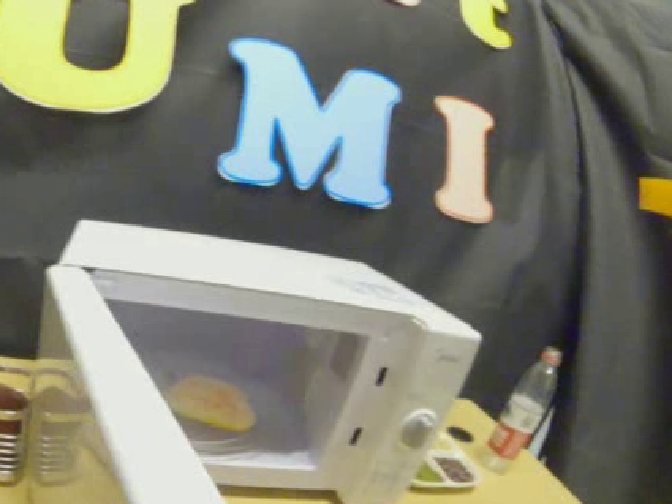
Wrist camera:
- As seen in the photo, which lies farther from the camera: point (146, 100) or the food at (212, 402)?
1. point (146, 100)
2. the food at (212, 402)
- 1. point (146, 100)
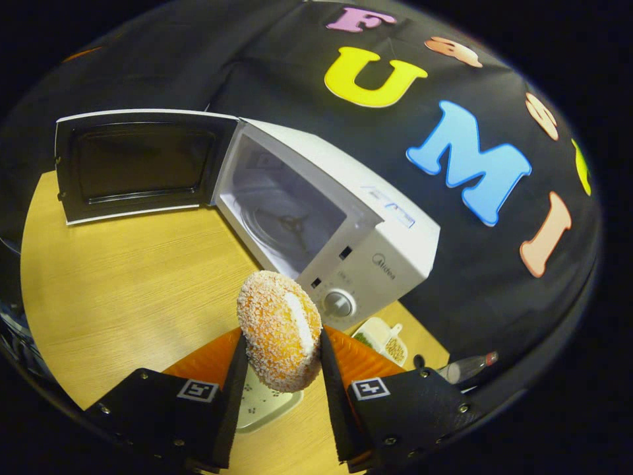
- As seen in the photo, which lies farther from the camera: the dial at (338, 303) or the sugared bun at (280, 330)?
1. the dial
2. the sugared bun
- 1. the dial
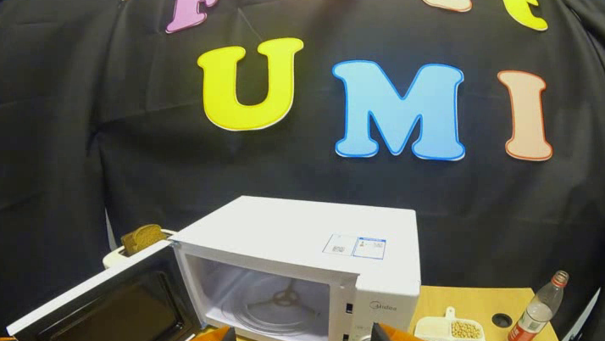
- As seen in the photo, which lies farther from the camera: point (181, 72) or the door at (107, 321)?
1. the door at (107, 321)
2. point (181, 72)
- 2. point (181, 72)
